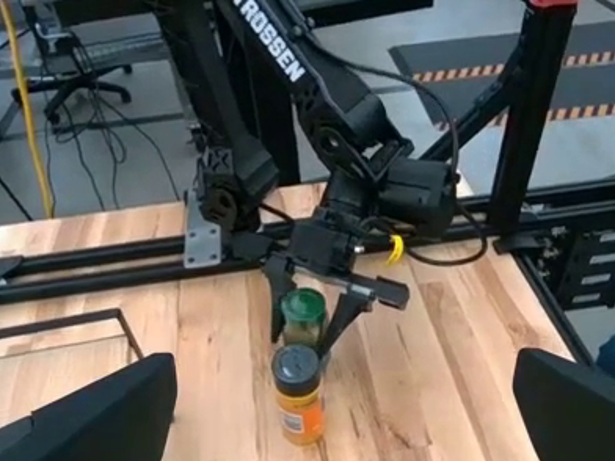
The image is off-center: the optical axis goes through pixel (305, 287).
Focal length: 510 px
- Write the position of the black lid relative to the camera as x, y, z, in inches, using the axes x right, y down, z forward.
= (-0.3, 2.8, 18.0)
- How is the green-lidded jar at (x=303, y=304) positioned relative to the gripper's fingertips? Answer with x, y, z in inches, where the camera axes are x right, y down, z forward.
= (-0.5, -0.1, 15.8)
